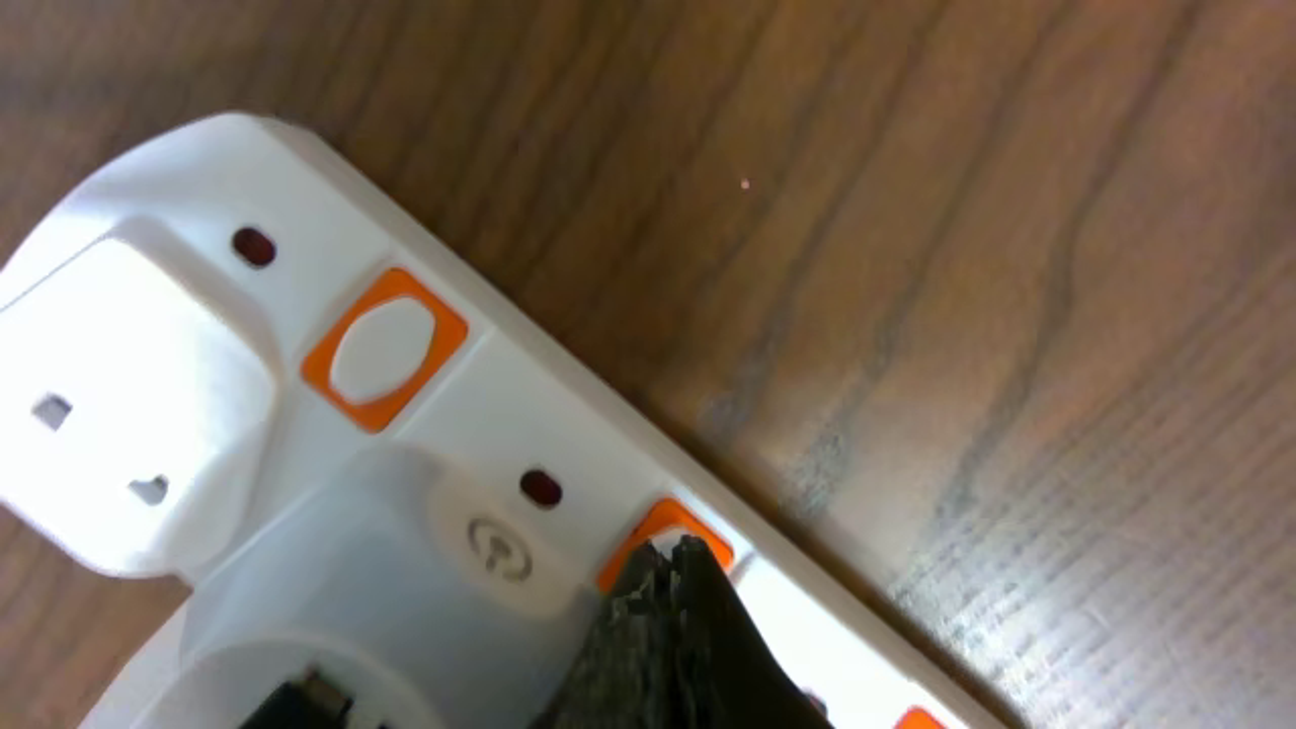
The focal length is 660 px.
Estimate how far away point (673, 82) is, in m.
0.11
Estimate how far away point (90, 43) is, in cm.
11.4
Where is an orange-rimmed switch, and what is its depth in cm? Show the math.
Position in the image: (397, 333)
Opposite edges: (335, 405), (433, 294)
Apparent size = sqrt((433 - 335)^2 + (405 - 294)^2) = 148 px
Physical size: about 2.2 cm
Distance = focal length * physical size / apparent size = 660 * 2.2 / 148 = 9.8 cm
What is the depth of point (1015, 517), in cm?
11.5
